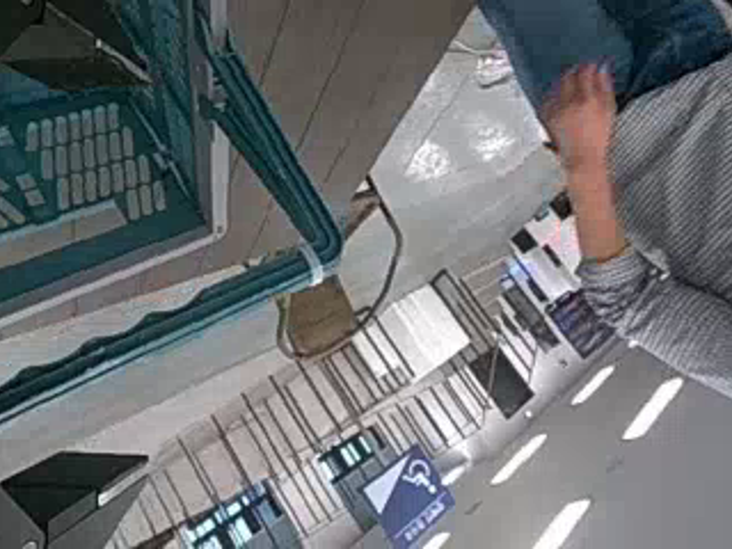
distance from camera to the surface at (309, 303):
191.7cm
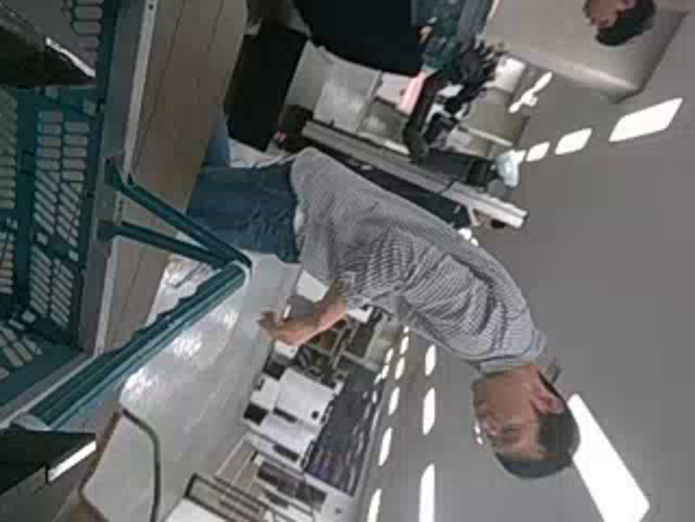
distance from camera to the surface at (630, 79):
487.6cm
